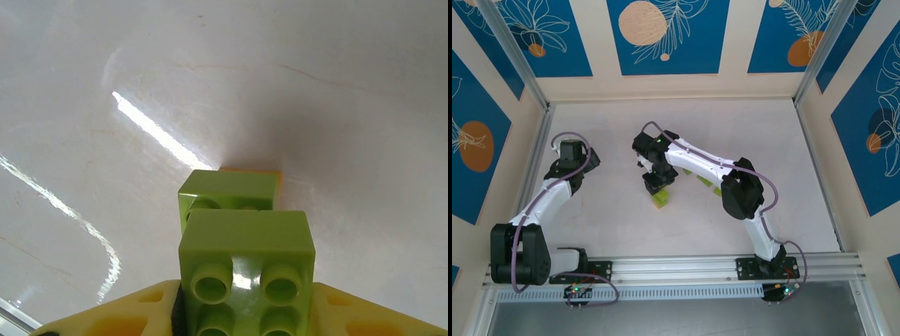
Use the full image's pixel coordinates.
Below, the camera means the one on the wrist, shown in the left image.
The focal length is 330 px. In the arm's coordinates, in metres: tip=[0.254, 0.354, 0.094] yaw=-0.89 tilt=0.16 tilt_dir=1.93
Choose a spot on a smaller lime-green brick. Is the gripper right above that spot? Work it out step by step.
Smaller lime-green brick: pixel (228, 193)
Spot straight below the gripper: (245, 296)
Error right in the picture ≈ -0.011 m
Error up in the picture ≈ 0.017 m
Picture right, in the arm's axes = (cos(yaw), sin(yaw)) = (cos(-0.89), sin(-0.89)) = (0.629, -0.777)
Picture up, in the arm's axes = (-sin(yaw), cos(yaw)) = (0.777, 0.629)
Move = error right * picture right + error up * picture up = -0.011 * (0.629, -0.777) + 0.017 * (0.777, 0.629) = (0.006, 0.019) m
Goal = tip + move = (0.254, 0.354) + (0.006, 0.019) = (0.260, 0.373) m
Distance to move = sqrt(0.006^2 + 0.019^2) = 0.01992 m
Lined up (within 0.02 m)? 0.01992 < 0.02, so yes
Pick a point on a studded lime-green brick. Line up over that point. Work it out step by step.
Studded lime-green brick: pixel (246, 267)
Spot straight below the gripper: (245, 296)
Error right in the picture ≈ 0.002 m
Error up in the picture ≈ 0.018 m
Picture right, in the arm's axes = (cos(yaw), sin(yaw)) = (cos(-0.89), sin(-0.89)) = (0.629, -0.777)
Picture up, in the arm's axes = (-sin(yaw), cos(yaw)) = (0.777, 0.629)
Move = error right * picture right + error up * picture up = 0.002 * (0.629, -0.777) + 0.018 * (0.777, 0.629) = (0.015, 0.010) m
Goal = tip + move = (0.254, 0.354) + (0.015, 0.010) = (0.269, 0.364) m
Distance to move = sqrt(0.015^2 + 0.010^2) = 0.018 m
Lined up before moving (within 0.02 m)? 0.018 < 0.02, so yes
